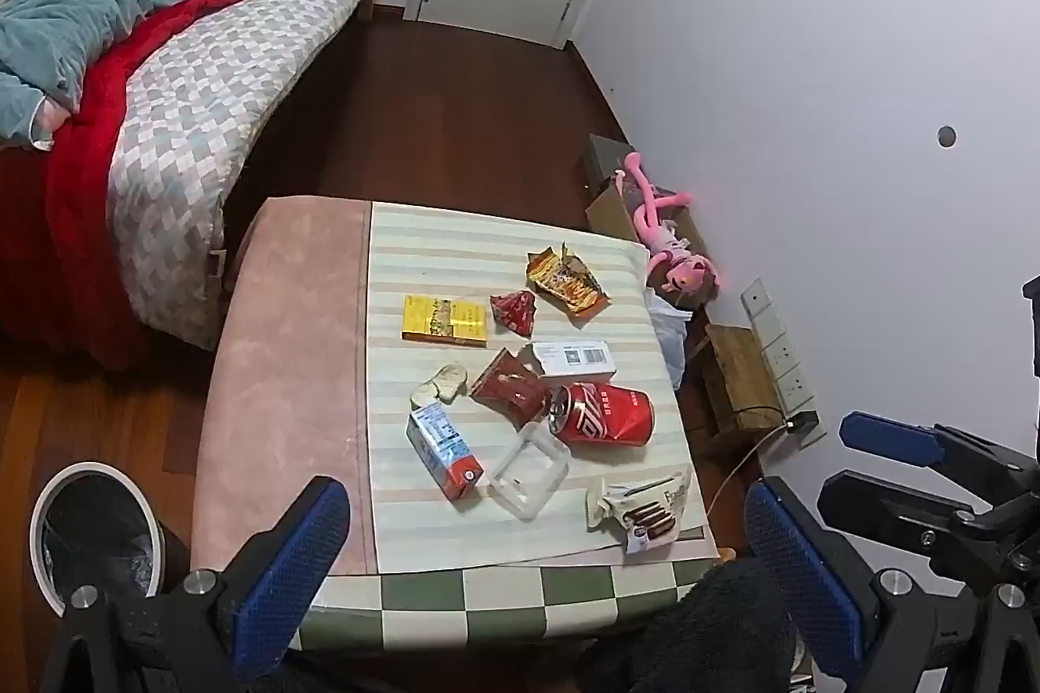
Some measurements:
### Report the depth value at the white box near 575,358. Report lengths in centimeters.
56.6 centimeters from the camera.

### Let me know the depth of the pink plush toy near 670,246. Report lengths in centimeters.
That's 120.0 centimeters.

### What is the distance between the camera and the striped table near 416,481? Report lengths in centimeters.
About 45.2 centimeters.

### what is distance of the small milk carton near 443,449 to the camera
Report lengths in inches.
I'd estimate 17.0 inches.

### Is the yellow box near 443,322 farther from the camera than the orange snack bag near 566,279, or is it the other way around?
The orange snack bag is further.

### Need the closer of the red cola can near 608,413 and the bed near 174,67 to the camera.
Closer: the red cola can

